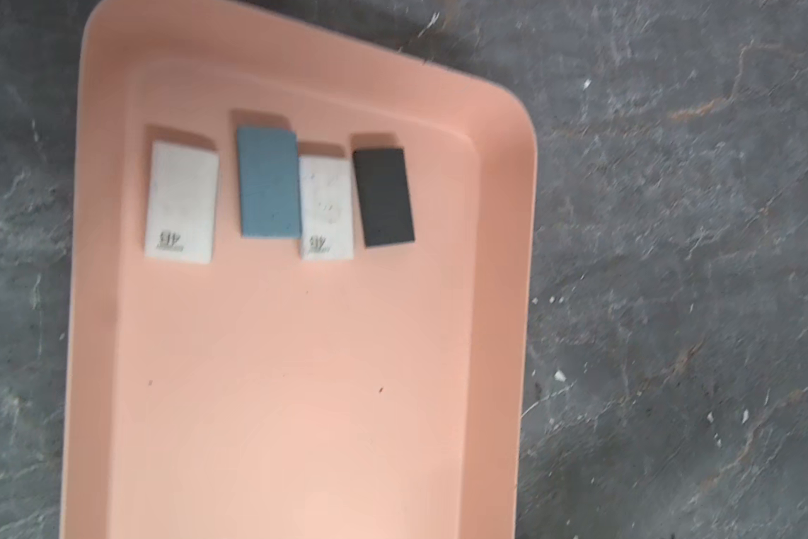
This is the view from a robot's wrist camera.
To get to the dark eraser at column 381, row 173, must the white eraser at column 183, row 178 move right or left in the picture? right
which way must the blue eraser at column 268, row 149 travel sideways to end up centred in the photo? right
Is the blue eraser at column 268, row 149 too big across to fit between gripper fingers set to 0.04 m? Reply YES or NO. NO
